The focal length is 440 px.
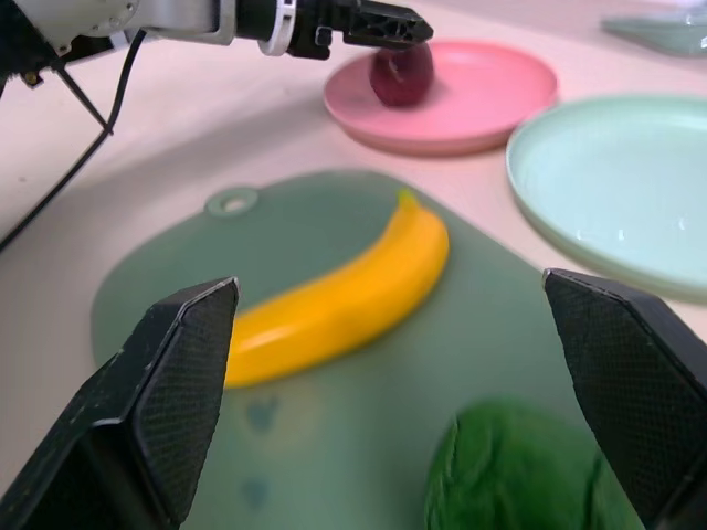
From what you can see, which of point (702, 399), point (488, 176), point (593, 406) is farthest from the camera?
point (488, 176)

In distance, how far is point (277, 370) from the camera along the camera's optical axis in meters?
0.179

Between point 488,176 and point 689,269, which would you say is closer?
point 689,269

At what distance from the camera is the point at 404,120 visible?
0.363 metres

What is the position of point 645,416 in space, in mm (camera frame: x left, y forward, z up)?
(-46, 67, -24)

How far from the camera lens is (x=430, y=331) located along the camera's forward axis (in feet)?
0.698

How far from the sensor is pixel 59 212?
0.323m

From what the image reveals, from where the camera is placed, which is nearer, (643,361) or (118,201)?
(643,361)

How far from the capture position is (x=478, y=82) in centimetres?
39.1

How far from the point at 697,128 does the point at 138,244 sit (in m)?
0.388

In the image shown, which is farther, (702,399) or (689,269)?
(689,269)

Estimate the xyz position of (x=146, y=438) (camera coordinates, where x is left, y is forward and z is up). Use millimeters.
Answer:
(27, 59, -24)

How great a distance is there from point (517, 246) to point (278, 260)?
139 millimetres

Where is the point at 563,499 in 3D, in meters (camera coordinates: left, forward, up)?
(-0.055, 0.109, -0.060)

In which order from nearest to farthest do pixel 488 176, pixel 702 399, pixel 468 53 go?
pixel 702 399
pixel 488 176
pixel 468 53

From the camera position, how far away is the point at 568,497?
4.32 inches

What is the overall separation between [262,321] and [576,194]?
211mm

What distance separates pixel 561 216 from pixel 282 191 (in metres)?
0.184

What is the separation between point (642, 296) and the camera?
0.246 feet

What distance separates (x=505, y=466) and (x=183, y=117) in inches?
16.56

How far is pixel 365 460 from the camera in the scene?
0.169 m

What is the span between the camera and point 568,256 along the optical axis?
9.34 inches

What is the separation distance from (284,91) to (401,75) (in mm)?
152
